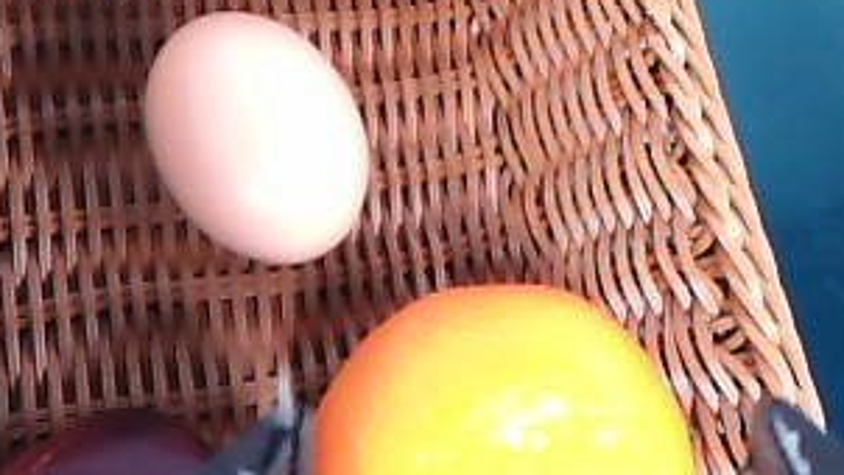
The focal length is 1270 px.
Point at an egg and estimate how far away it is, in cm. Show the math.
Location: (255, 127)
Endpoints: (164, 44), (350, 230)
Apparent size = √((350 − 164)² + (230 − 44)²) = 263 px
Real size ≈ 5.6 cm
Distance from the camera = focal length × real size ÷ apparent size = 1270 × 5.6 ÷ 263 = 27.0 cm
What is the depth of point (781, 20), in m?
0.380
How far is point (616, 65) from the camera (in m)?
0.299
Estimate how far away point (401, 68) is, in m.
0.323
